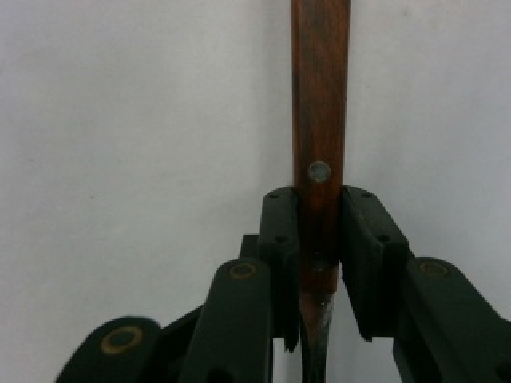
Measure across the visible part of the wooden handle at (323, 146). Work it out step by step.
Real span ≈ 1.2 cm
Edges: (294, 146), (342, 146)
Span in the image = 342 − 294 = 48 px
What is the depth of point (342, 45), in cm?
7.9
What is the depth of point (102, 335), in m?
0.05
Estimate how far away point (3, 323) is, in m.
0.11
